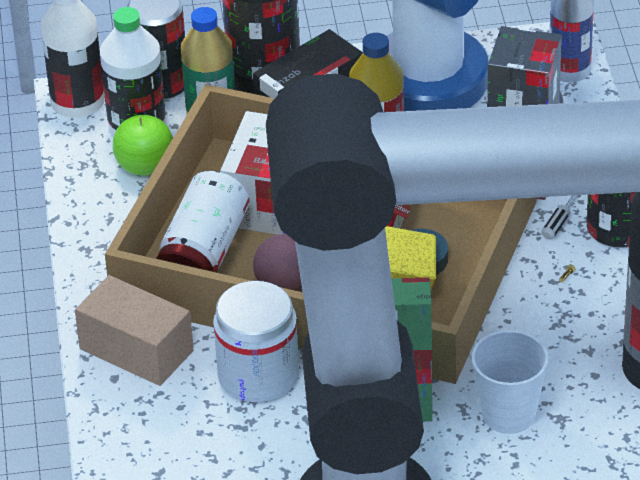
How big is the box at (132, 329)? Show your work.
Physical size ≈ 12.8 cm
Opposite edges: (80, 305), (188, 355)
Size in pixels = √((188 − 80)² + (355 − 305)²) = 119 px
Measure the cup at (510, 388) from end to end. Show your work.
Physical size ≈ 10.8 cm
Opposite edges: (510, 330), (510, 433)
Size in pixels = 433 − 330 = 103 px
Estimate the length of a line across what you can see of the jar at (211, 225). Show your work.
Physical size ≈ 6.8 cm
Opposite edges: (177, 209), (233, 236)
Size in pixels = √((233 − 177)² + (236 − 209)²) = 62 px
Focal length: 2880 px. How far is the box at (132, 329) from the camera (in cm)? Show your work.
Distance = focal length × physical size / size in pixels = 2880 × 12.8 / 119 = 309.8 cm
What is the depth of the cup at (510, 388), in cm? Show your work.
Distance = focal length × physical size / size in pixels = 2880 × 10.8 / 103 = 302.0 cm
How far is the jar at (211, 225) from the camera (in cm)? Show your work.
Distance = focal length × physical size / size in pixels = 2880 × 6.8 / 62 = 315.9 cm
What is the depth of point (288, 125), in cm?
257.5
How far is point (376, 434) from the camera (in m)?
2.764
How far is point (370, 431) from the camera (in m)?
2.761
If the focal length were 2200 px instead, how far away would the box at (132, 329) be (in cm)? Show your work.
Distance = focal length × physical size / size in pixels = 2200 × 12.8 / 119 = 236.6 cm
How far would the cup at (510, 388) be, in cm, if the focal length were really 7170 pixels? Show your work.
Distance = focal length × physical size / size in pixels = 7170 × 10.8 / 103 = 751.8 cm
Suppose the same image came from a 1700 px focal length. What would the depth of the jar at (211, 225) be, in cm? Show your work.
Distance = focal length × physical size / size in pixels = 1700 × 6.8 / 62 = 186.5 cm
